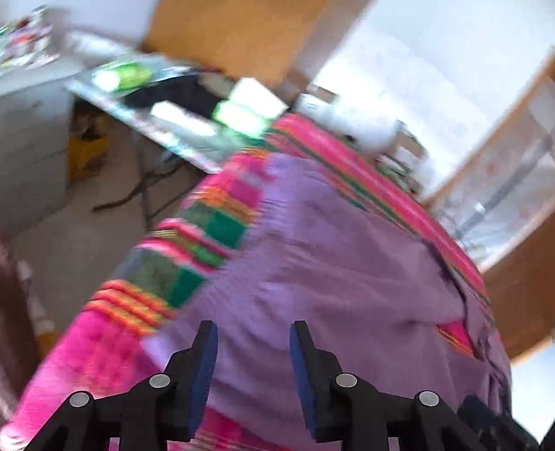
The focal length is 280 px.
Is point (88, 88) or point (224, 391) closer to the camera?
point (224, 391)

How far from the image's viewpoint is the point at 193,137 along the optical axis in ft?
1.792

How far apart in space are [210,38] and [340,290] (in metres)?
1.221

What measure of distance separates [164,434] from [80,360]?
99 mm

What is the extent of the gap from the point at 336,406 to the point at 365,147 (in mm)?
1614

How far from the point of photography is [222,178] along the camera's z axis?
11.08 inches

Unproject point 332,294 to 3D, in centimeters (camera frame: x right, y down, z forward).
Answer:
(4.7, 5.7, 22.4)

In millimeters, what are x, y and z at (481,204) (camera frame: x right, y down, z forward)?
(1450, -192, 1564)

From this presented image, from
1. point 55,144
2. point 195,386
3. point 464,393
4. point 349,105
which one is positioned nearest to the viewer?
point 195,386

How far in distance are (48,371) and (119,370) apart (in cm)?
4.4

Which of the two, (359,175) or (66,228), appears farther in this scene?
(66,228)

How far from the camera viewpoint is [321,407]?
0.063 m

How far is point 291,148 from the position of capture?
42.5cm

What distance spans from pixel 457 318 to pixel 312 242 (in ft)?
1.027

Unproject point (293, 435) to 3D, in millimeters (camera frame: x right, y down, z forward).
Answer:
(13, 135, 141)

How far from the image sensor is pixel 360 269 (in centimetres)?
27.4

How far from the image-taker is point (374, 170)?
618mm

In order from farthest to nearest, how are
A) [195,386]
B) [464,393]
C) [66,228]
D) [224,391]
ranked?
[66,228] > [464,393] > [224,391] > [195,386]

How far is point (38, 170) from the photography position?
0.625 meters

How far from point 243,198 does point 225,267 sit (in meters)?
0.101

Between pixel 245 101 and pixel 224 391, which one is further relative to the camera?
pixel 245 101

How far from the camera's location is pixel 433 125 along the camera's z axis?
1.288 m

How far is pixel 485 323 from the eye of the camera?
40.3 cm
